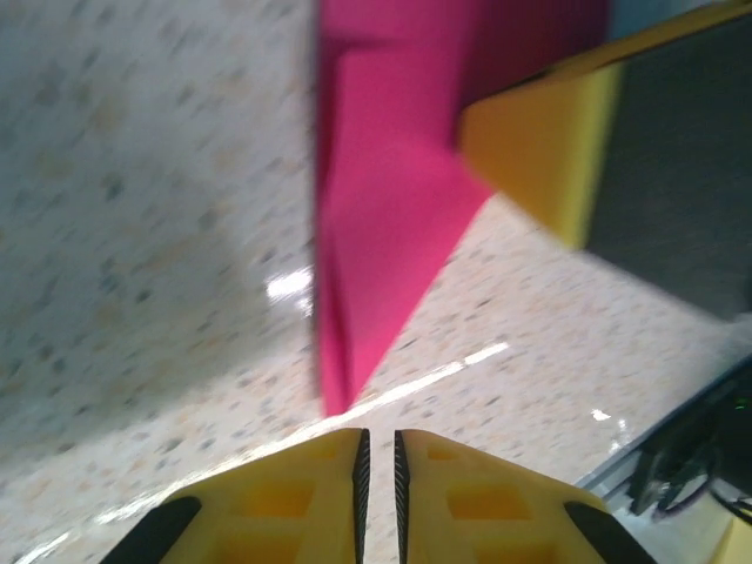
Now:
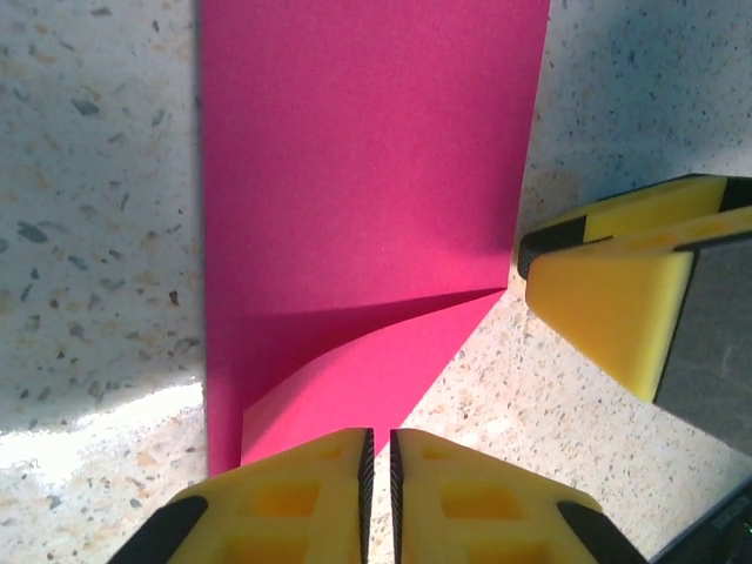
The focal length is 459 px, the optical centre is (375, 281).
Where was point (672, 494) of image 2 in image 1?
[682, 364]
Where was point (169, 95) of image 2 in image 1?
out of view
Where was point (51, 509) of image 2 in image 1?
[110, 197]
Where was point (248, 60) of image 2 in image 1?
out of view
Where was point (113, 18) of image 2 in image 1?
out of view
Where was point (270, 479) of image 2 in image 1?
on the gripper
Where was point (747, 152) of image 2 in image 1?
out of view
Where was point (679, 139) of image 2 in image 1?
out of view
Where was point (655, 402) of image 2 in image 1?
moved
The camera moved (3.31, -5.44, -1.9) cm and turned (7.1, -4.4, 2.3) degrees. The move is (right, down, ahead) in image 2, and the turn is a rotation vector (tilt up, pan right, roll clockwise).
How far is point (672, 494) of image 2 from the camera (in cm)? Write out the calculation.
In image 1: (682, 364)
Lens distortion: small
Corrected for the turn = (682, 364) rotated by (-7.1, 4.4, -2.3) degrees = (751, 417)
Shift in x = 751 - 672 = 79 px
Pixels from centre = 751 - 375 = 376 px
Depth = (focal length · move right - pixels from centre · move ahead) / shift = (459 · 3.31 - 376 · (-1.9)) / 79 = (1519.29 - (-714.4)) / 79 = 2233.69 / 79 = 28.3 cm
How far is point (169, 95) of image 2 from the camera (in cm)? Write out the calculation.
In image 1: out of view, so can't triangulate
Estimated depth ≈ 9.4 cm
